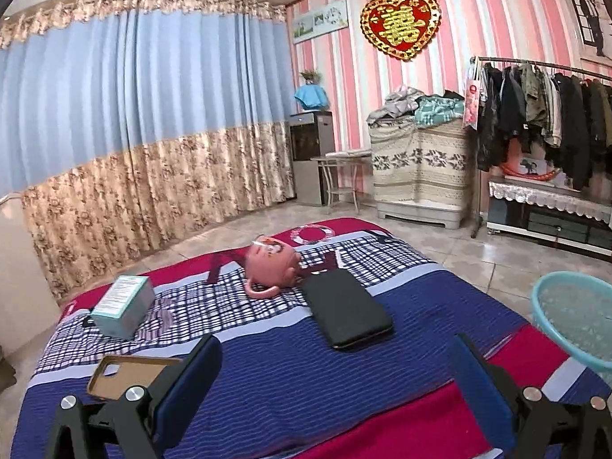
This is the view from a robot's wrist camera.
Question: Moving the teal box at pixel column 118, row 314 toward the black case at pixel column 346, row 313: is that a move to the left or to the right in this view?
A: right
B: left
Answer: A

Question: In terms of the image's left and right, which way does the pink teapot go to reach the teal box at pixel column 118, row 314?
A: right
B: left
Answer: B

Question: For a robot that picked up the basket at pixel column 566, row 302, which way would it carry it to reach the black case at pixel column 346, row 313, left or right in the frame?
A: right
B: left
Answer: B

Question: Would the pink teapot turn out narrow enough for fingers spreading to 0.04 metres?
A: No
B: Yes
Answer: A

